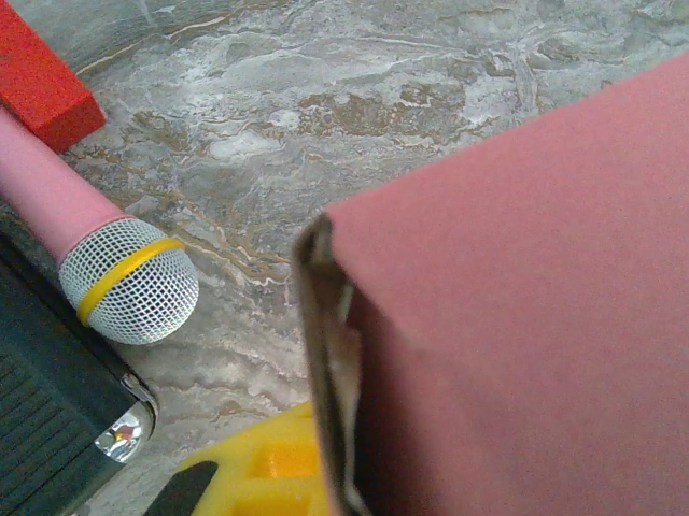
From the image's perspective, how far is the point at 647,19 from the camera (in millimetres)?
366

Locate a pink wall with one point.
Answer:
(517, 290)

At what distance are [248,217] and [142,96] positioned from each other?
0.086m

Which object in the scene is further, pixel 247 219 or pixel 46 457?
pixel 247 219

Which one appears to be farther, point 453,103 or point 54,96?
point 453,103

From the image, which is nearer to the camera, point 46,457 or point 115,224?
point 46,457

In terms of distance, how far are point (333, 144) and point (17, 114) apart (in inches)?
6.06

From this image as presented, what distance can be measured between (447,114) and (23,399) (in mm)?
270

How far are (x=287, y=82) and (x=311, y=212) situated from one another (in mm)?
81

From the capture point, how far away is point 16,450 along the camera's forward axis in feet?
0.443

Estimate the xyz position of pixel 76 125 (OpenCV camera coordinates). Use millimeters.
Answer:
(-131, -64, 200)

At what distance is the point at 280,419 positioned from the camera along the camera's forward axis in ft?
0.251

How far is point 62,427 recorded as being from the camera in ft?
0.459

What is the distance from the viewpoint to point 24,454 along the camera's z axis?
0.446 feet

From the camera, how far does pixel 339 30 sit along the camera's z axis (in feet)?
0.883

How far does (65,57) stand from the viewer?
217mm

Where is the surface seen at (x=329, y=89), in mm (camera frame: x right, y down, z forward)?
(-12, -105, 261)

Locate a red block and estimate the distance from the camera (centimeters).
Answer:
(38, 86), 18.4 centimeters

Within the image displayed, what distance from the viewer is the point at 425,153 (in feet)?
0.907
